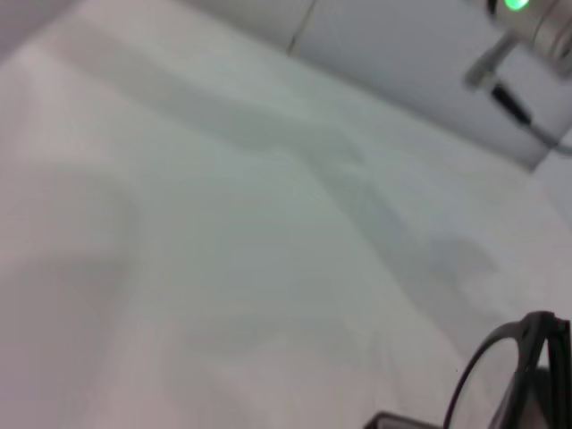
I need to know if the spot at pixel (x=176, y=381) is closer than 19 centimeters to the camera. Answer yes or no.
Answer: no
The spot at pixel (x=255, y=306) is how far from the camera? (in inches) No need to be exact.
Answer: 12 inches
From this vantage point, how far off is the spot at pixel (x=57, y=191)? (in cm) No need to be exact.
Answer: 29 centimeters
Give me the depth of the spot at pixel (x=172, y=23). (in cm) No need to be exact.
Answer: 51 centimeters
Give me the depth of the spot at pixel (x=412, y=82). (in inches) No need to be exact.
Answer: 25 inches
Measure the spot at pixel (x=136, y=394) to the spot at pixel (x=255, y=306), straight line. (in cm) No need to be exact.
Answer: 9 centimeters
